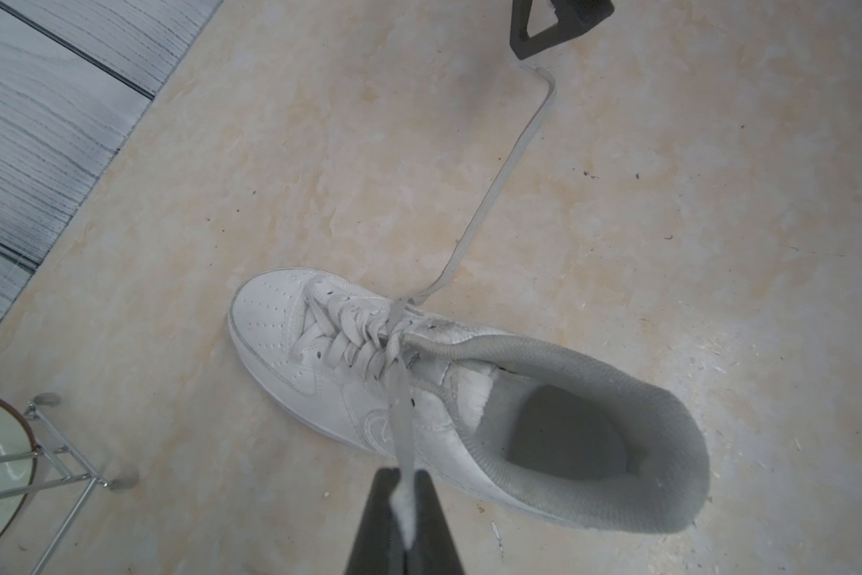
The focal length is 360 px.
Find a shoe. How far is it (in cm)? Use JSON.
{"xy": [306, 322], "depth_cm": 21.8}
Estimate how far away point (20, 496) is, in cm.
24.2
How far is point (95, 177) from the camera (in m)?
0.405
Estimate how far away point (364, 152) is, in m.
0.334
